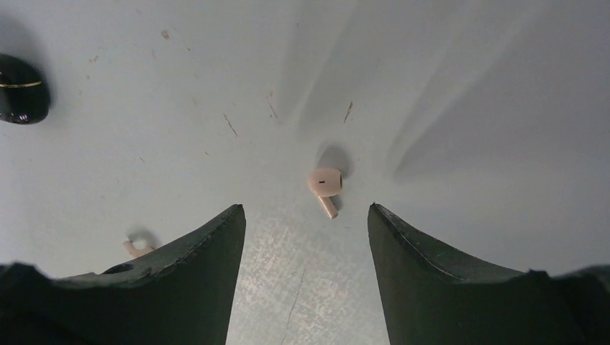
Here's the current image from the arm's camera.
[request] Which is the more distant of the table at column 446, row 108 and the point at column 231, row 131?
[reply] the point at column 231, row 131
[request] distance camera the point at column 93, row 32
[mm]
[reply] roughly 176 mm
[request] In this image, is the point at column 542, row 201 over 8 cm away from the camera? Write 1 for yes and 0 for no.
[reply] 1
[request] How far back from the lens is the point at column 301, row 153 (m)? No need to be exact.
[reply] roughly 0.17 m
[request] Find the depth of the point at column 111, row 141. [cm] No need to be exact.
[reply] roughly 21 cm
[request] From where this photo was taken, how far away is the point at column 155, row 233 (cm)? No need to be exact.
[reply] roughly 24 cm
